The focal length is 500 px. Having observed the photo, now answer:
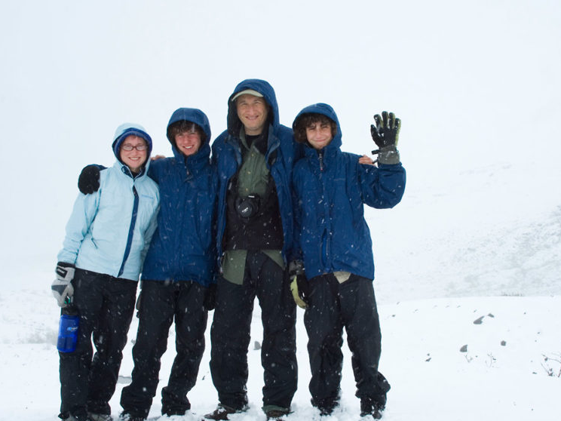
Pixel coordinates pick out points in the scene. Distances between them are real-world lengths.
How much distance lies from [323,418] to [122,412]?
1.62 m

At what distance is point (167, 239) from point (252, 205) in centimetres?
79

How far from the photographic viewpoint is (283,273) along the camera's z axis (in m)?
3.93

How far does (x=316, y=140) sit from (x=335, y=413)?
209 centimetres

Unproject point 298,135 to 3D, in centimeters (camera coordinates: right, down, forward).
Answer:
(15, -61, 409)

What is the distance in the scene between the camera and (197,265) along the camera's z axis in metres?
3.99

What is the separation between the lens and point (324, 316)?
3748mm

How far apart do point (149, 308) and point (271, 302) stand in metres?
0.98

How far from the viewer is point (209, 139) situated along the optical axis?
4.26 m

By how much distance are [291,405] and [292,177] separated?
1.86 metres

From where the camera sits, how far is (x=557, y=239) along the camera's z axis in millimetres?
16021

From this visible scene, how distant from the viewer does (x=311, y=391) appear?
12.9 ft

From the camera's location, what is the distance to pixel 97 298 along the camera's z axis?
12.8 feet

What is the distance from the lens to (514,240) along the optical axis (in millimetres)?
17025

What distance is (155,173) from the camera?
430 centimetres

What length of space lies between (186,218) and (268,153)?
836 millimetres

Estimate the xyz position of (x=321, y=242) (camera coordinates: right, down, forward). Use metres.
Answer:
(0.31, 0.24, 3.74)

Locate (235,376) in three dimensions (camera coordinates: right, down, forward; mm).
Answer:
(-361, 1331, 3992)
